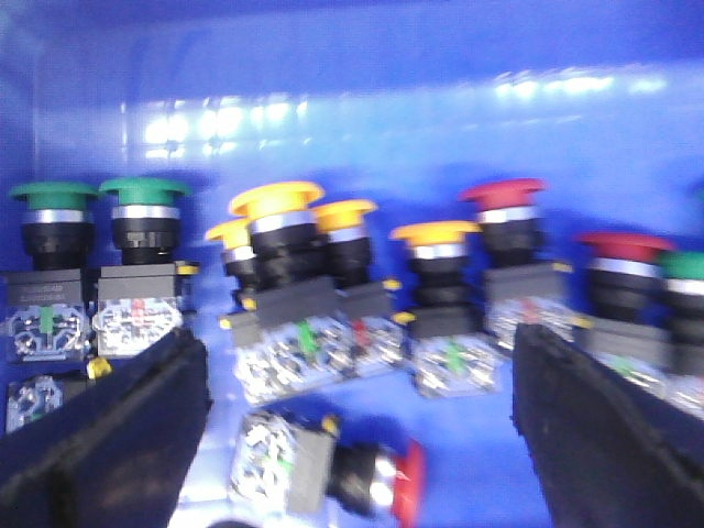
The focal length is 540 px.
lens-to-surface at [9, 289] distance	9.0 inches.
camera range to the surface at [232, 134]	10.5 inches.
the surface at [612, 123] observed depth	10.5 inches.
the surface at [479, 65] depth estimate	10.6 inches.
the surface at [579, 58] z-depth	10.6 inches.
